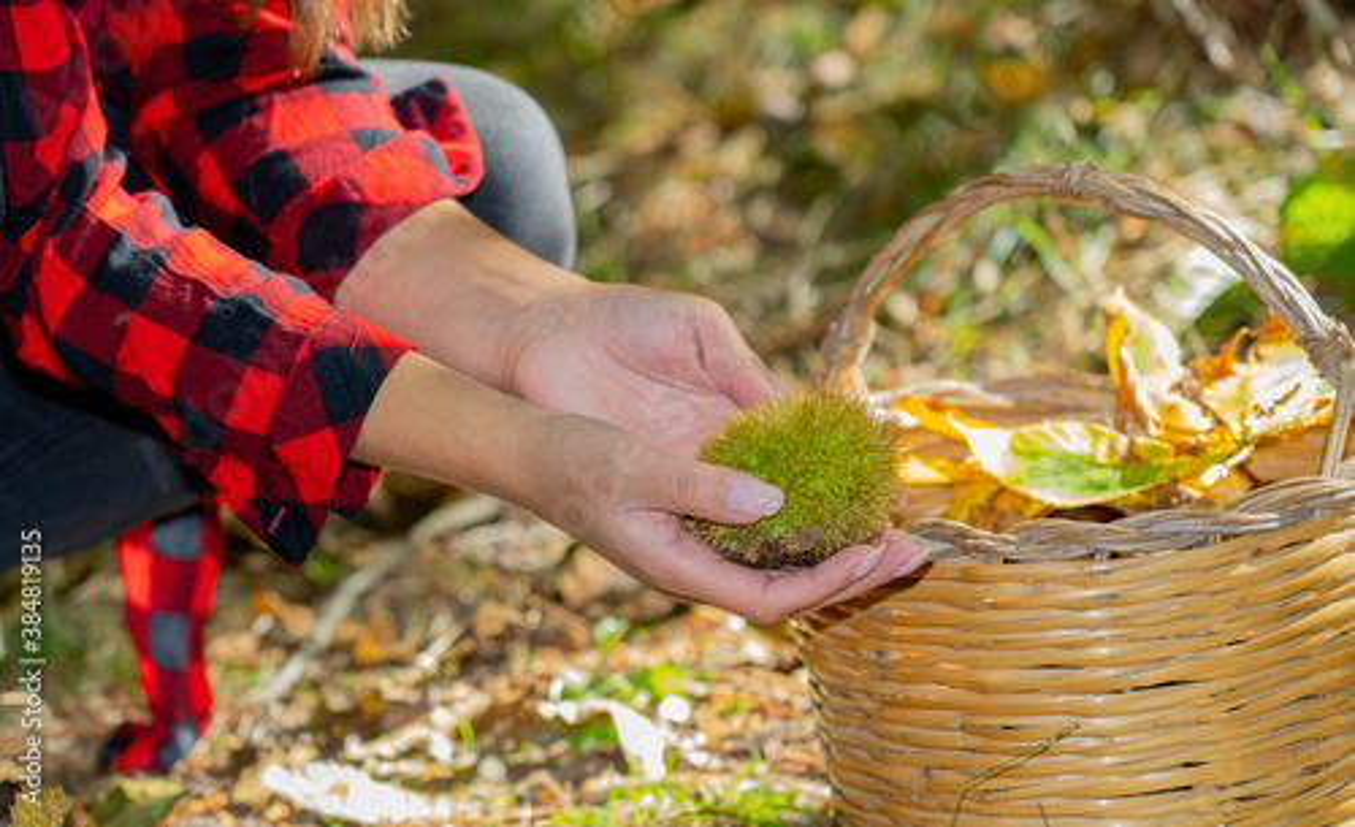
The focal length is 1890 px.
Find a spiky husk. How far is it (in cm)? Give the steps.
Position in the image: (808, 475)
Edge pixels: (708, 543), (890, 421)
Size in pixels = √((890 − 708)² + (543 − 421)²) = 219 px
Actual size ≈ 8.5 cm
Distance from the camera = focal length × actual size / size in pixels = 1890 × 8.5 / 219 = 73.4 cm
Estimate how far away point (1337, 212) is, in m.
1.210
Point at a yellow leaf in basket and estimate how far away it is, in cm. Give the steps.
Position in the image: (1082, 462)
Edge pixels: (974, 456), (1226, 465)
Size in pixels = √((1226 − 974)² + (465 − 456)²) = 252 px
Actual size ≈ 11.8 cm
Distance from the camera = focal length × actual size / size in pixels = 1890 × 11.8 / 252 = 88.5 cm
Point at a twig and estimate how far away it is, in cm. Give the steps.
Position in the image: (375, 576)
Edge pixels: (261, 695), (481, 494)
Size in pixels = √((481 − 261)² + (695 − 494)²) = 298 px
Actual size ≈ 19.2 cm
Distance from the camera = focal length × actual size / size in pixels = 1890 × 19.2 / 298 = 121.8 cm
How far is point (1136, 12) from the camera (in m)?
1.593
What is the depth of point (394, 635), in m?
1.180
